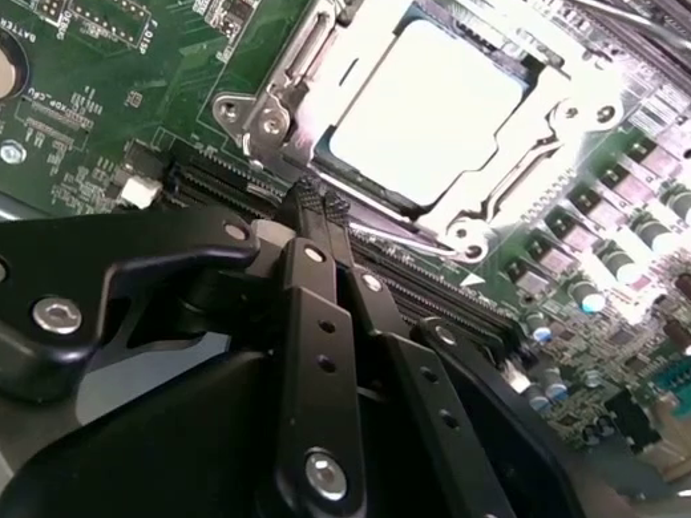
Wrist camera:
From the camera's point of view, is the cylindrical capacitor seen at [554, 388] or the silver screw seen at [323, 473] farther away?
the cylindrical capacitor

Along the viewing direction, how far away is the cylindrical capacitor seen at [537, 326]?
~18.7 centimetres

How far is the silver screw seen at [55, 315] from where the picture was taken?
~7.2 centimetres

